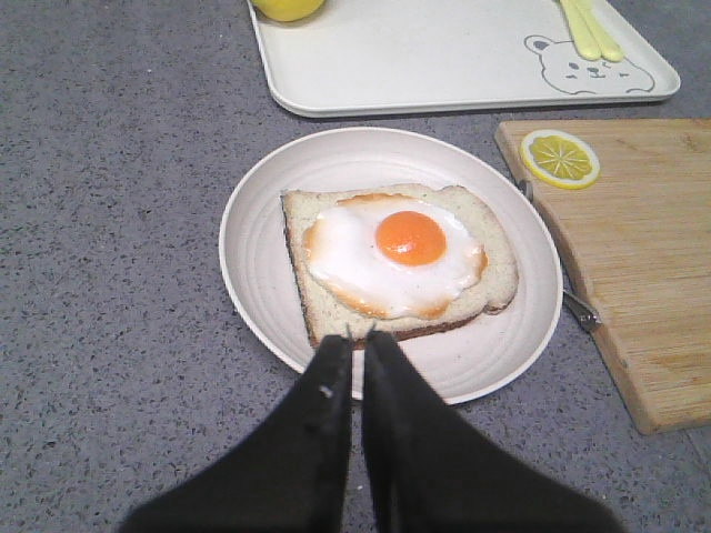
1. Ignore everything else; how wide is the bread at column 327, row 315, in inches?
Somewhere near 5.3 in.
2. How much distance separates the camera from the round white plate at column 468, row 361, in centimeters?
Roughly 29.8 cm from the viewpoint.
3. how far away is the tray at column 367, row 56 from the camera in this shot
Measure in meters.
That's 0.481 m.
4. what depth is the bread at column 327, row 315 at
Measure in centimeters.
Maybe 28.8 cm.
